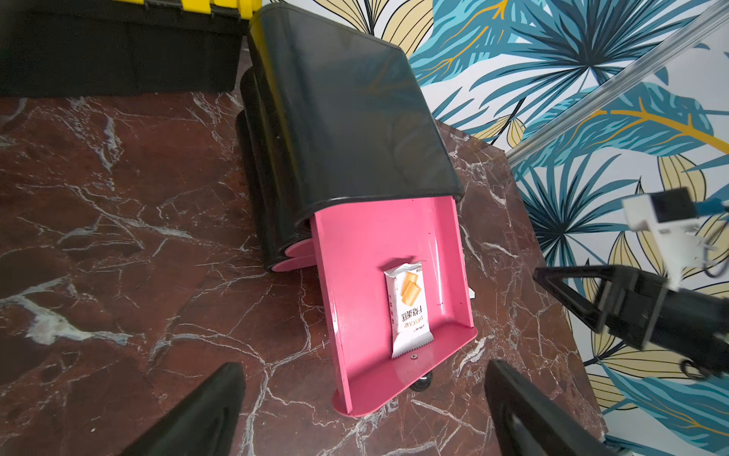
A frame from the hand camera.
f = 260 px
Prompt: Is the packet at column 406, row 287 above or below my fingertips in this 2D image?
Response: In the 2D image, the packet at column 406, row 287 is above the fingertips.

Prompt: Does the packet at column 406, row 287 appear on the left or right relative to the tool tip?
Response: I'd say right.

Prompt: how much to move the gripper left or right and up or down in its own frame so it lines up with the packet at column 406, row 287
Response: Move 4.4 cm right and 8.1 cm down.

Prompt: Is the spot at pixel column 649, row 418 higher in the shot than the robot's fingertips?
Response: No.

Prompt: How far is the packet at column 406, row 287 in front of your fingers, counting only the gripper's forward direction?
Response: Roughly 14.4 cm.

